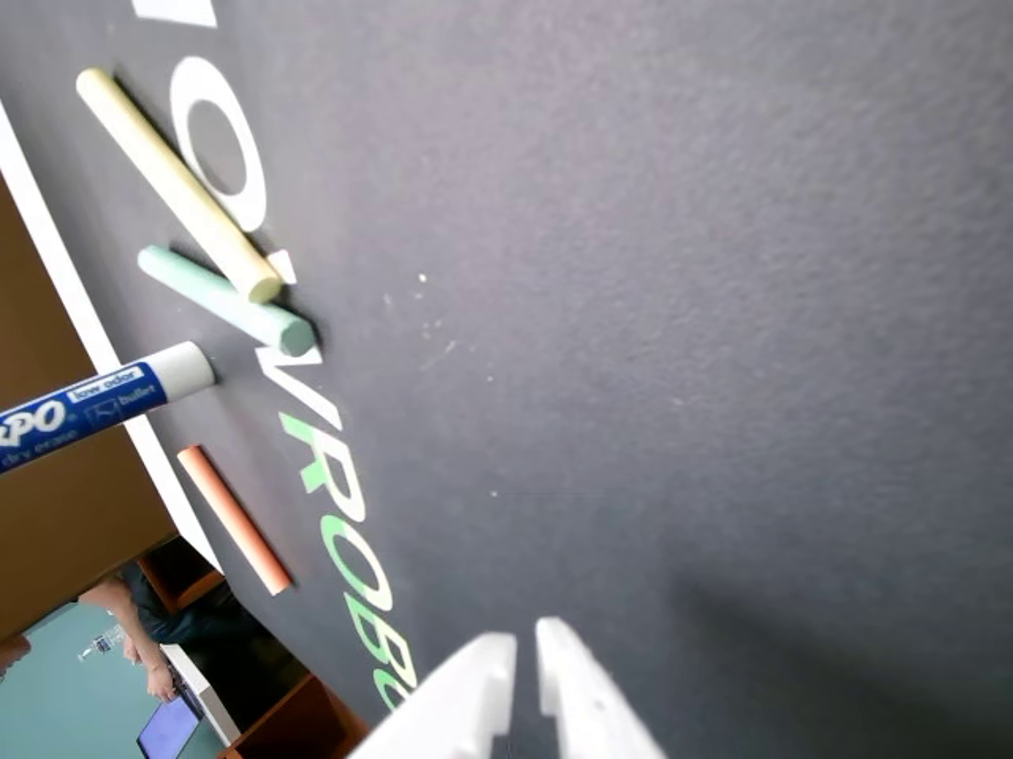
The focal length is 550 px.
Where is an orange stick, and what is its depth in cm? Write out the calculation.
Position in the image: (236, 519)
Endpoints: (186, 449), (282, 588)
Size in pixels = sqrt((282 - 186)^2 + (588 - 449)^2) = 169 px
Physical size ≈ 8.0 cm
Depth = focal length * physical size / size in pixels = 550 * 8.0 / 169 = 26.0 cm
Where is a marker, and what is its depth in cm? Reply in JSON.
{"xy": [105, 404], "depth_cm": 18.2}
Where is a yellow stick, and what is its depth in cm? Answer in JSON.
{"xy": [174, 181], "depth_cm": 13.9}
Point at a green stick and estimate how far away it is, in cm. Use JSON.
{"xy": [223, 298], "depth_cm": 15.0}
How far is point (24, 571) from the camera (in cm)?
44.2
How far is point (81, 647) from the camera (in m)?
2.074
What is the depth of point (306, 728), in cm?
170.3
